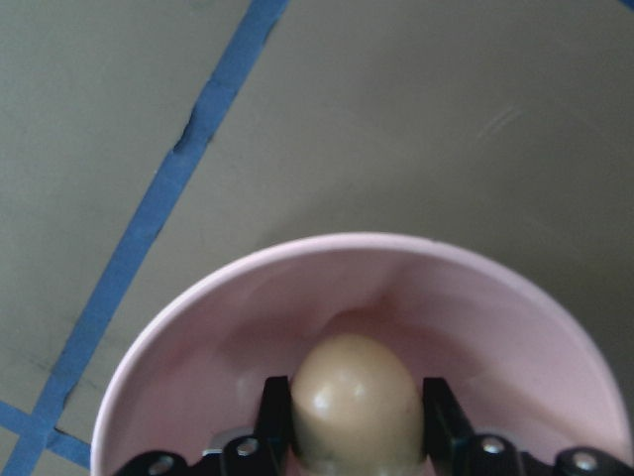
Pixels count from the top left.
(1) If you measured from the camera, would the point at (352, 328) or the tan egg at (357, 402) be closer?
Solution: The tan egg at (357, 402) is closer to the camera.
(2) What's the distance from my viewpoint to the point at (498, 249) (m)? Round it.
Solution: It's about 0.16 meters away.
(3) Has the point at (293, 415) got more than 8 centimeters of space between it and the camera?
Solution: yes
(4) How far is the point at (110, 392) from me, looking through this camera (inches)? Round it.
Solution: Roughly 4 inches.
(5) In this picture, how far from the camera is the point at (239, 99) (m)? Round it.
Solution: Approximately 0.15 meters.
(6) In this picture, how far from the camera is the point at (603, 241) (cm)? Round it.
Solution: Somewhere near 16 centimeters.
